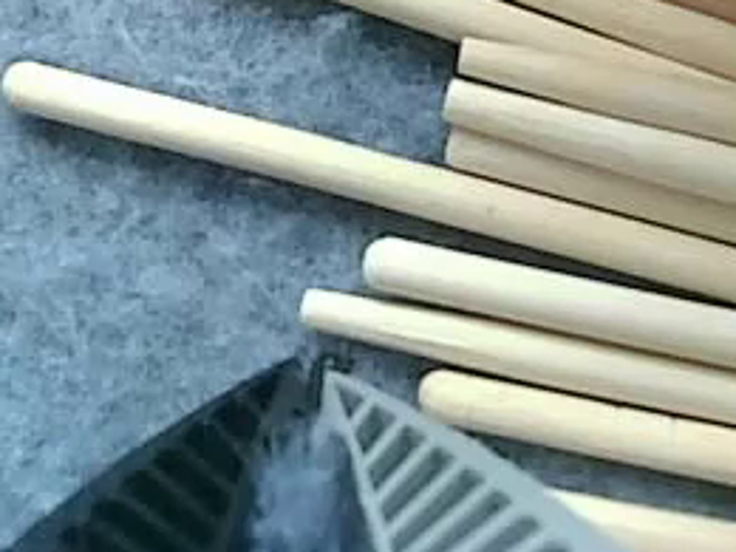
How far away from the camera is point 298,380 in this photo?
0.445ft

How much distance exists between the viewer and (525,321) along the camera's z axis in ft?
0.440

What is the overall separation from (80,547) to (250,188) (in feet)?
0.160

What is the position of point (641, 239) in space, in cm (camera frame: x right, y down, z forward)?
(2.8, -0.4, 13.3)

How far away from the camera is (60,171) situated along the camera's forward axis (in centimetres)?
14.2

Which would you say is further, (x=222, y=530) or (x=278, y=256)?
(x=278, y=256)

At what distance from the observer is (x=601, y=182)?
0.443 feet

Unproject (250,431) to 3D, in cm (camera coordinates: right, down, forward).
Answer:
(-1.1, 1.5, 12.3)

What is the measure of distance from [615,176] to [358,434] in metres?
0.039

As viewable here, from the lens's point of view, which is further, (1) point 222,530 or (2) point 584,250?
(2) point 584,250

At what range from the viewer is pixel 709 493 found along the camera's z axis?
13.5 cm

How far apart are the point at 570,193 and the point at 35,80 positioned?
59 mm

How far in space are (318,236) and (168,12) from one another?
0.030 meters

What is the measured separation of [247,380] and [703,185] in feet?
0.170

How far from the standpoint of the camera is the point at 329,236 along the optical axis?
139 mm

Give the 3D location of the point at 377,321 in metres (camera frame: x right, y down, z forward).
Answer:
(0.001, 0.005, 0.136)

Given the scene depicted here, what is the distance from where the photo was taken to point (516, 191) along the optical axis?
5.32 inches

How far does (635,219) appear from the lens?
0.136 metres

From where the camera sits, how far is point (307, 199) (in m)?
0.140

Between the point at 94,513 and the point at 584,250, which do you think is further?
the point at 584,250

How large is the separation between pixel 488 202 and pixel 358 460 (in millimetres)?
32
